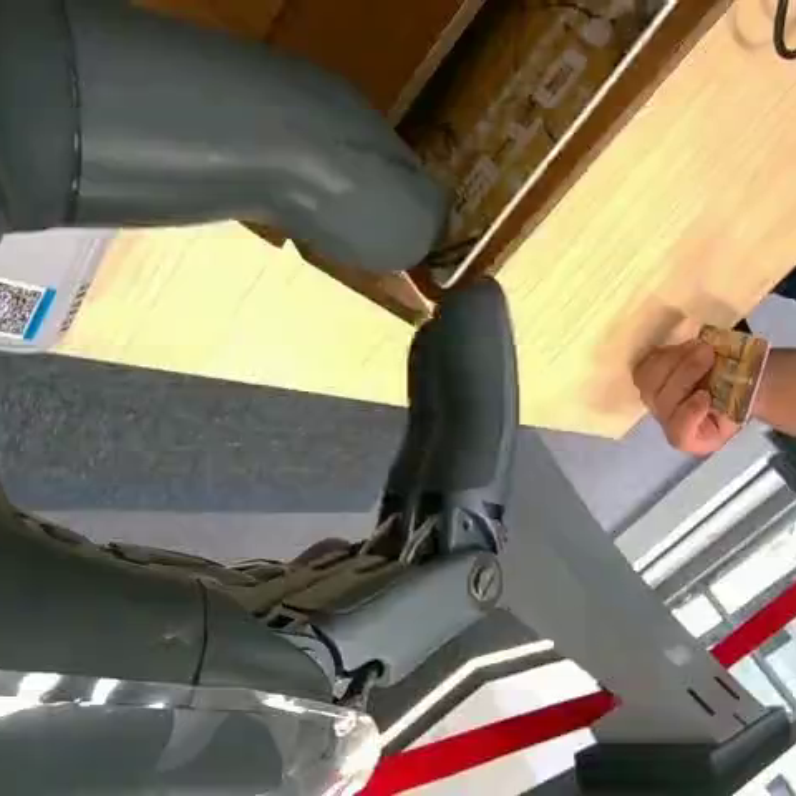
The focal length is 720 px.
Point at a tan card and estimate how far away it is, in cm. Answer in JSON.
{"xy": [730, 370], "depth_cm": 48.2}
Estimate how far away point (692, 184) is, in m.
0.396
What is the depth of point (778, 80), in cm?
36.5
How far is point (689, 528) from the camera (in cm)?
352.6
